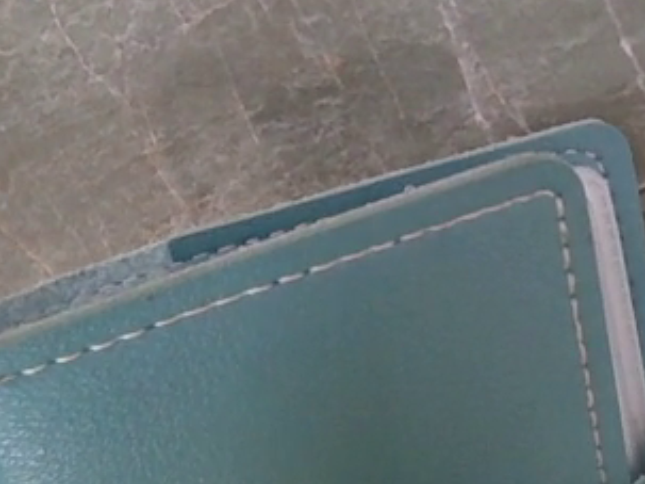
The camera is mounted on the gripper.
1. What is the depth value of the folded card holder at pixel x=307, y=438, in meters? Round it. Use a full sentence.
The folded card holder at pixel x=307, y=438 has a depth from the camera of 0.09 meters.
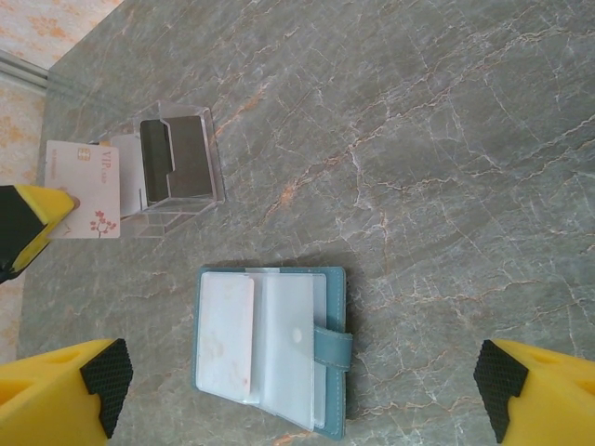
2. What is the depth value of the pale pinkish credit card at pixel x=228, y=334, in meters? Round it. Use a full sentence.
The pale pinkish credit card at pixel x=228, y=334 has a depth from the camera of 0.28 meters.
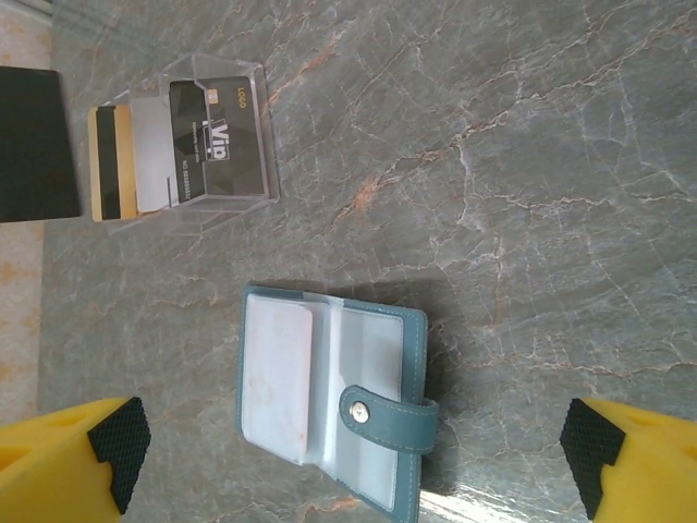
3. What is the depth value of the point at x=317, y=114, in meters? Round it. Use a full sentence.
The point at x=317, y=114 has a depth from the camera of 0.27 meters.
